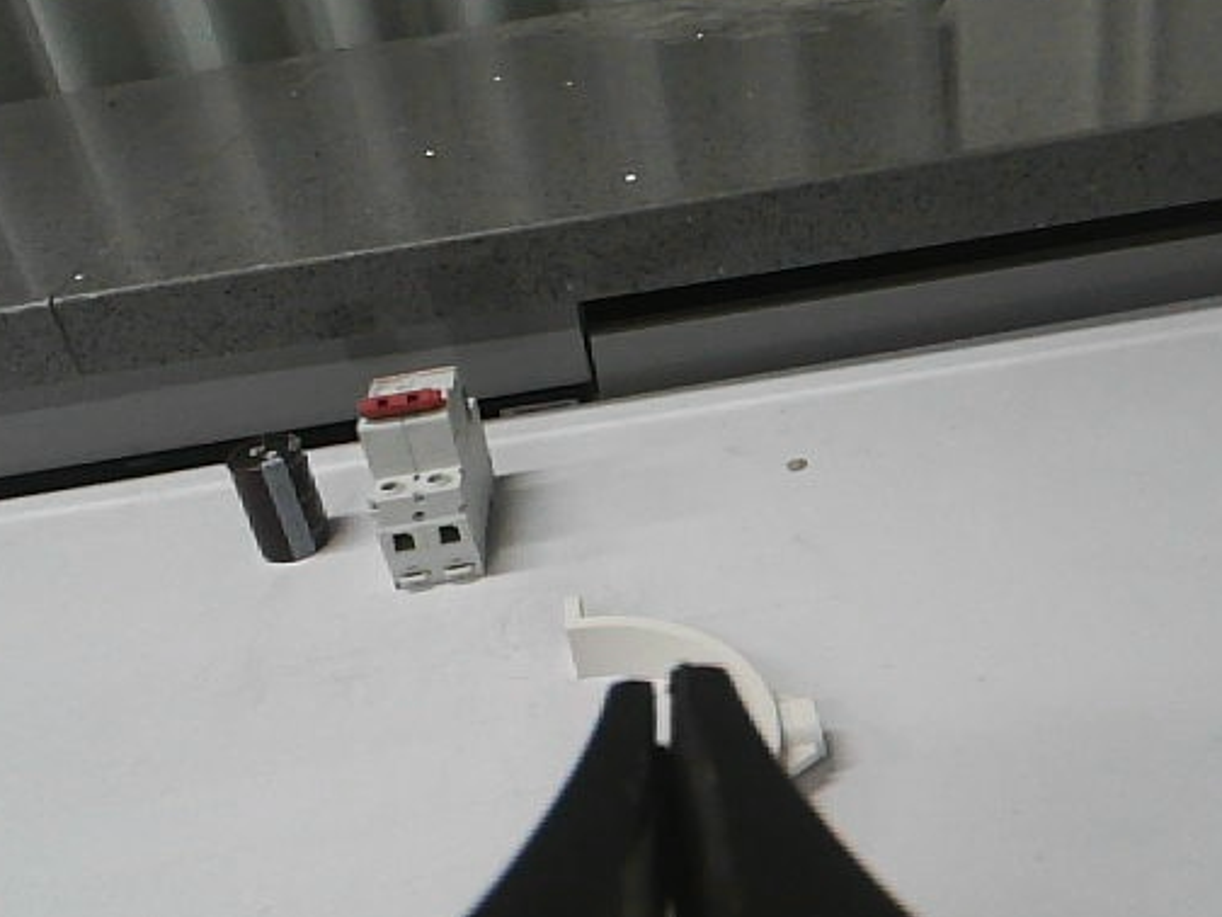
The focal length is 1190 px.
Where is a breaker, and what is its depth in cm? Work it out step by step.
Position in the image: (425, 481)
Edges: (412, 371), (446, 582)
Size in pixels = √((446 - 412)² + (582 - 371)²) = 214 px
True size ≈ 8.3 cm
Depth = focal length × true size / size in pixels = 1190 × 8.3 / 214 = 46.2 cm
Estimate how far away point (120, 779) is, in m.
0.39
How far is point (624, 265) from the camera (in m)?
0.54
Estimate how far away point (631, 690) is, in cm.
10.7
